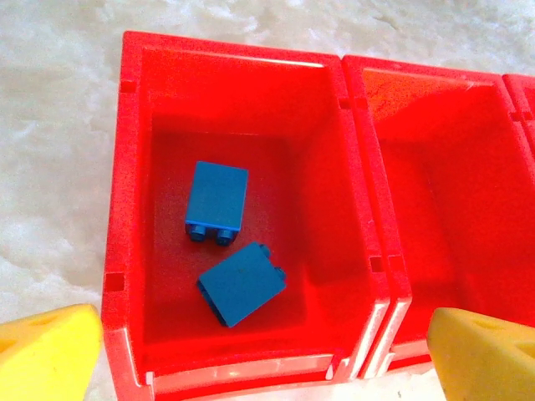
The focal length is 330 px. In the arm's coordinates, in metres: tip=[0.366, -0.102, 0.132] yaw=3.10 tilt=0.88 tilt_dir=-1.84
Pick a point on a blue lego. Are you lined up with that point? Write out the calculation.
Blue lego: at (244, 281)
Going straight down, the gripper lands at: (212, 330)
Offset right in the picture ~ 0.012 m
Offset up in the picture ~ 0.025 m
Picture right, in the arm's axes = (cos(yaw), sin(yaw)) = (cos(3.10), sin(3.10)) = (-0.999, 0.042)
Picture up, in the arm's axes = (-sin(yaw), cos(yaw)) = (-0.042, -0.999)
Move = offset right * picture right + offset up * picture up = 0.012 * (-0.999, 0.042) + 0.025 * (-0.042, -0.999) = (-0.013, -0.024) m
New position = tip + move = (0.366, -0.102) + (-0.013, -0.024) = (0.353, -0.126) m
Distance to move = sqrt((-0.013)**2 + (-0.024)**2) = 0.027 m
Lined up (within 0.02 m)? 0.027 >= 0.02, so no
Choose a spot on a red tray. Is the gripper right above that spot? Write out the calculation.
Red tray: at (266, 112)
Going straight down, the gripper lands at: (212, 330)
Offset right in the picture ~ 0.022 m
Offset up in the picture ~ 0.138 m
Picture right, in the arm's axes = (cos(yaw), sin(yaw)) = (cos(3.10), sin(3.10)) = (-0.999, 0.042)
Picture up, in the arm's axes = (-sin(yaw), cos(yaw)) = (-0.042, -0.999)
Move = offset right * picture right + offset up * picture up = 0.022 * (-0.999, 0.042) + 0.138 * (-0.042, -0.999) = (-0.028, -0.137) m
New position = tip + move = (0.366, -0.102) + (-0.028, -0.137) = (0.338, -0.239) m
Distance to move = sqrt((-0.028)**2 + (-0.137)**2) = 0.140 m
Lined up (within 0.02 m)? 0.140 >= 0.02, so no
